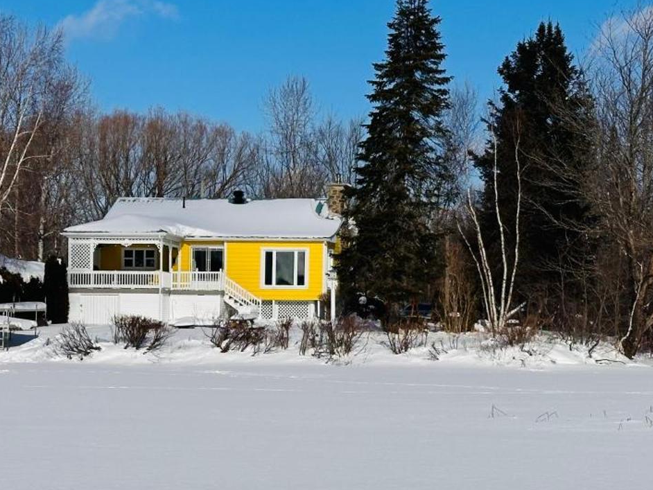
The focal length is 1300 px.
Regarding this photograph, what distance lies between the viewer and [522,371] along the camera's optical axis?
2956 centimetres

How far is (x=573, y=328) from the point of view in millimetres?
34434

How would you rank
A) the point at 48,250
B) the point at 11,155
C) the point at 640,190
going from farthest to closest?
the point at 48,250, the point at 11,155, the point at 640,190

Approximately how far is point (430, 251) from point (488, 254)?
3.69 meters

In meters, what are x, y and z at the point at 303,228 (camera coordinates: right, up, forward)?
(-0.97, 0.69, 54.44)

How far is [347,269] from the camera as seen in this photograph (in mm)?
49196

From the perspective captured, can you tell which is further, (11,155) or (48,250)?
(48,250)

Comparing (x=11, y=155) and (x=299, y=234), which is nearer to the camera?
(x=11, y=155)

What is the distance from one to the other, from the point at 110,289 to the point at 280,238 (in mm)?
7284

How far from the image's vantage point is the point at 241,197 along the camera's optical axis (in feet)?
196

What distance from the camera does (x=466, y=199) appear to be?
58.6 meters

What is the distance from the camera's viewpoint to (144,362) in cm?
3026

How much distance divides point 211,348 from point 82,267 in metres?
20.9

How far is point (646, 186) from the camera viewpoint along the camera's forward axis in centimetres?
3430

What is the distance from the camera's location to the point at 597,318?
34.8 metres

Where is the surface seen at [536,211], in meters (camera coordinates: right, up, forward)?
(8.11, 1.30, 51.02)

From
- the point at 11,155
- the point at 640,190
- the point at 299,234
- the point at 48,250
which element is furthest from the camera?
the point at 48,250

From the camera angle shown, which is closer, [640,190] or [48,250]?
[640,190]

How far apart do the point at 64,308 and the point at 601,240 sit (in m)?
24.2

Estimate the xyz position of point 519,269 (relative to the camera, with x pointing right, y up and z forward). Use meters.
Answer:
(7.53, -0.99, 51.24)

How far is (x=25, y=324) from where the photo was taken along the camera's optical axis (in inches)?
1699

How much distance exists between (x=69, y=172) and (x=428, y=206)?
35947 millimetres

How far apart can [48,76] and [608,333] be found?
3366 cm
